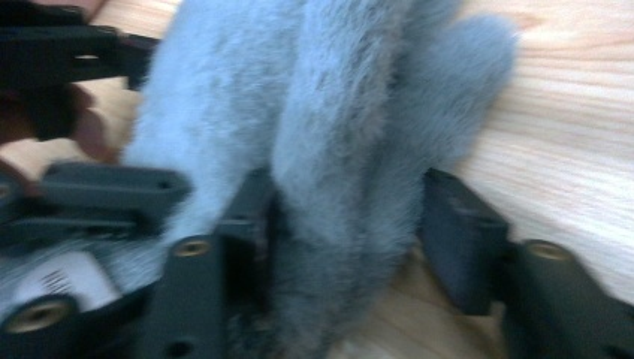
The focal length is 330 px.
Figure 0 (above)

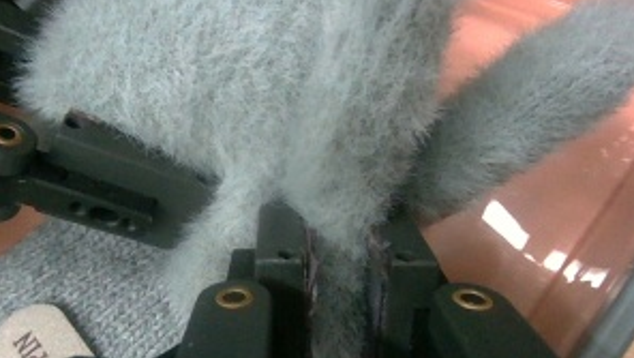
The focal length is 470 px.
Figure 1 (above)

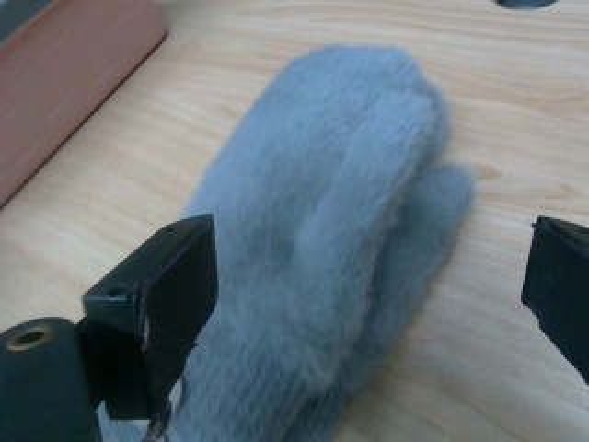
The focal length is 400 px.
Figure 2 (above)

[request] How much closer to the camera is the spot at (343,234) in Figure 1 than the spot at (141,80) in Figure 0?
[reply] 6.5 cm.
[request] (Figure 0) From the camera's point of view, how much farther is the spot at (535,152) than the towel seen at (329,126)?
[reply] 2.2 cm.
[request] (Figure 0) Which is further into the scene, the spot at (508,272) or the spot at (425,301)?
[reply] The spot at (425,301).
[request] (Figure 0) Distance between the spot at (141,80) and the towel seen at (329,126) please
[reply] 11.4 cm.
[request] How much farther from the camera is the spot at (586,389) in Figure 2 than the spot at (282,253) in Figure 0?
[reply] 4.8 cm.
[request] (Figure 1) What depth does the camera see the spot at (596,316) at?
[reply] 15.1 cm.
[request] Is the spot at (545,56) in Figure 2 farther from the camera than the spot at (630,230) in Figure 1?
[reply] Yes.
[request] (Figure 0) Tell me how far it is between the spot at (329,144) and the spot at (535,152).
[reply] 7.2 cm.
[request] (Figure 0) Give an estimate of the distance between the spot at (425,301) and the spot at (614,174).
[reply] 6.7 cm.
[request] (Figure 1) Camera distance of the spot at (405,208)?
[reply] 9.7 cm.
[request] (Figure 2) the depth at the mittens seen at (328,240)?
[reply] 15.2 cm.
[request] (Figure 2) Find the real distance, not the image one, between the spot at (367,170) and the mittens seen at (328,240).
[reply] 3.3 cm.
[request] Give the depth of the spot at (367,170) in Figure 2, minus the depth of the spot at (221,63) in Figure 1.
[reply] 6.2 cm.
